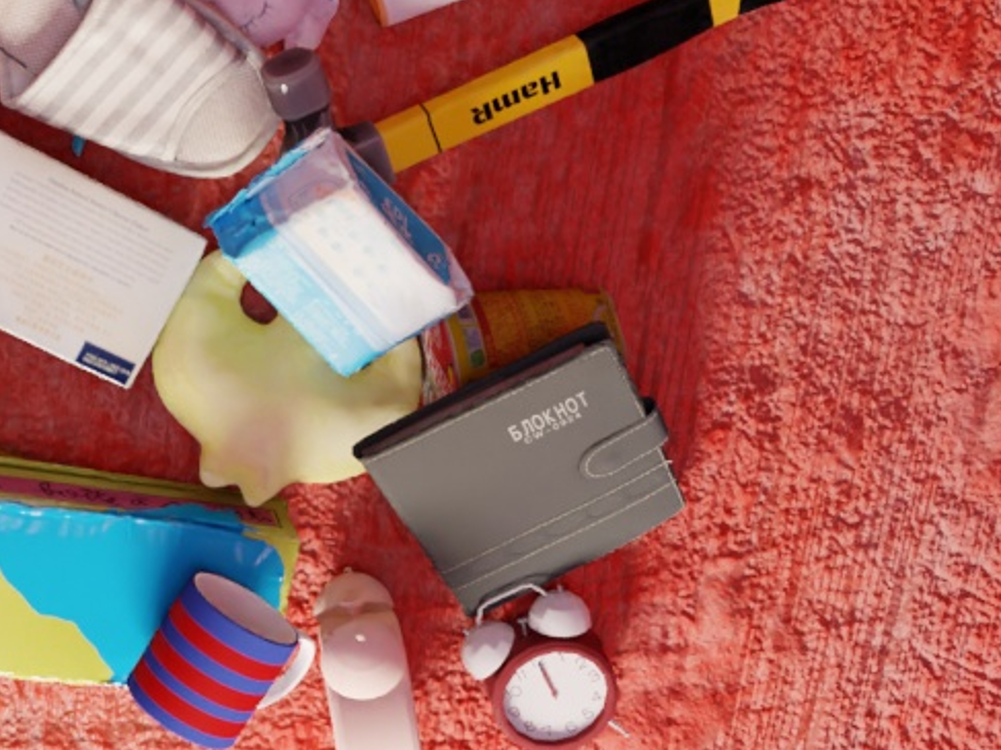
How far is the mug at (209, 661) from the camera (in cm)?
112.5
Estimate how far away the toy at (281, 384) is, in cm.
115.7
